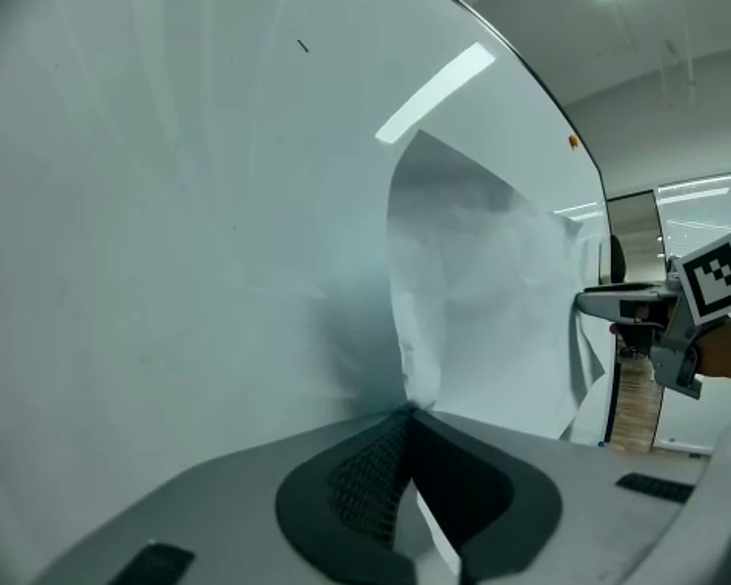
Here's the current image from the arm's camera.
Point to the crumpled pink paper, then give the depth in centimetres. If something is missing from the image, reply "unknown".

unknown

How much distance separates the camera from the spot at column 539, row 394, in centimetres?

16.9 cm.

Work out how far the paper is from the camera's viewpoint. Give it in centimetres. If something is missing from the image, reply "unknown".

13.8 cm.

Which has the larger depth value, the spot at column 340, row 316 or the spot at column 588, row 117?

The spot at column 588, row 117.

